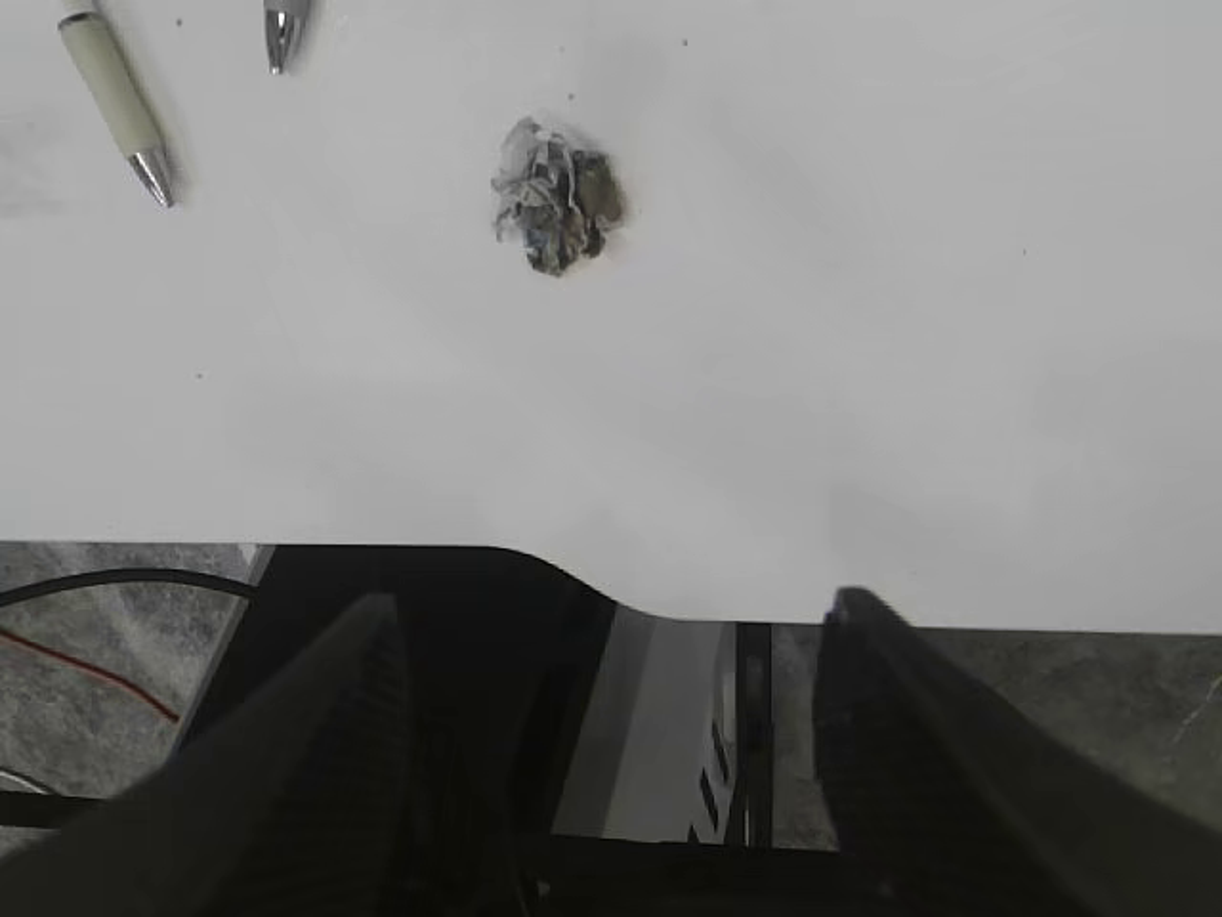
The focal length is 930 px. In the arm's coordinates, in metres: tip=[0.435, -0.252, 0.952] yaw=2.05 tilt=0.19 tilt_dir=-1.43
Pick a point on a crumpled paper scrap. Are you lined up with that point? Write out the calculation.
Crumpled paper scrap: at (554, 195)
Where the gripper would land: (696, 313)
Error right in the image ≈ -0.037 m
Error up in the image ≈ 0.035 m
Image right, in the arm's axes = (cos(yaw), sin(yaw)) = (cos(2.05), sin(2.05)) = (-0.461, 0.887)
Image up, in the arm's axes = (-sin(yaw), cos(yaw)) = (-0.887, -0.461)
Move = error right × image right + error up × image up = -0.037 × (-0.461, 0.887) + 0.035 × (-0.887, -0.461) = (-0.014, -0.049) m
New position = tip + move = (0.435, -0.252) + (-0.014, -0.049) = (0.421, -0.301) m
Distance to move = √((-0.014)² + (-0.049)²) = 0.051 m
Lined up (within 0.02 m)? 0.051 ≥ 0.02, so no
